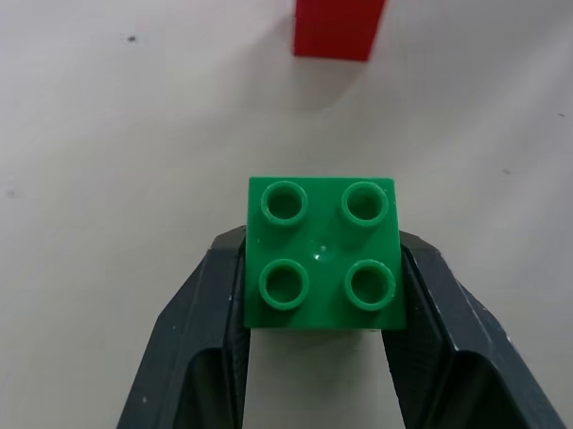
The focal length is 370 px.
<question>Looking at this photo, what's the depth of the spot at pixel <400, 266> in m?</question>
<answer>0.079 m, roughly.</answer>
<question>what depth is the spot at pixel <260, 86> at
I need it in m.</question>
<answer>The spot at pixel <260, 86> sits about 0.150 m away.</answer>
<question>At what distance from the camera does the spot at pixel <415, 254> appear in m?</question>
<answer>That's 0.079 m.</answer>
<question>Which has more distance from the camera: the spot at pixel <332, 90> or the spot at pixel <263, 205>?</question>
<answer>The spot at pixel <332, 90> is farther.</answer>
